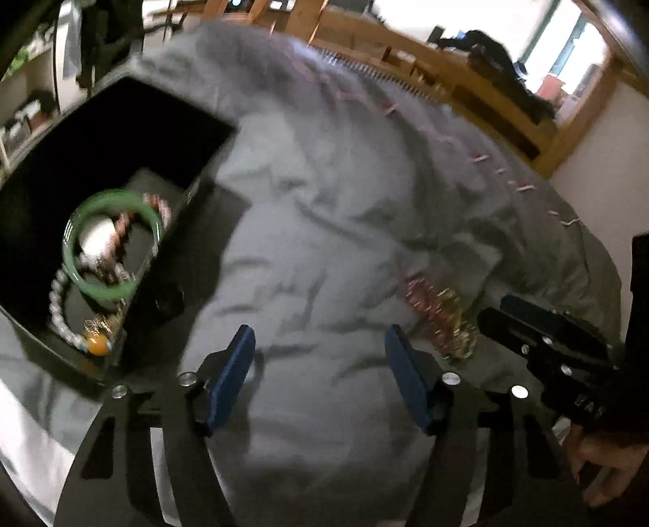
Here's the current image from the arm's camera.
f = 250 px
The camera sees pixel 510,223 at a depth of 28 cm.
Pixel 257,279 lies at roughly 16 cm from the camera.
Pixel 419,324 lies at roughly 19 cm from the camera.
